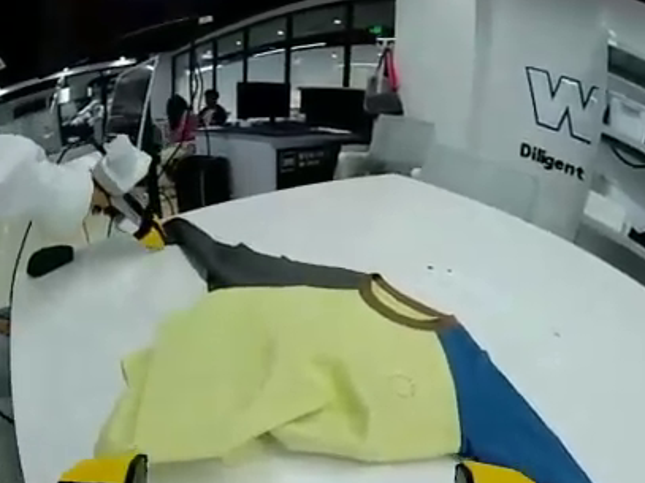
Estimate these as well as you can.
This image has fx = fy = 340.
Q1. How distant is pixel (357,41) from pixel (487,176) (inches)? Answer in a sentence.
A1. The estimated distance from pixel (357,41) to pixel (487,176) is 121.9 in.

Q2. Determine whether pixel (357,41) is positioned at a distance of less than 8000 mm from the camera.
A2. yes

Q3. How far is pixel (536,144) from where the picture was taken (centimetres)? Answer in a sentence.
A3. In this image, the depth of pixel (536,144) is roughly 207.6 cm.

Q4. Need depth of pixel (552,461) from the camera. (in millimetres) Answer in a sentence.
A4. Pixel (552,461) lies at roughly 198 mm from the camera.

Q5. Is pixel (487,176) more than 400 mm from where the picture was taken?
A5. yes

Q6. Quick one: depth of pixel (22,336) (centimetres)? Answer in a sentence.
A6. From the viewpoint of this photo, pixel (22,336) is 29.1 cm away.

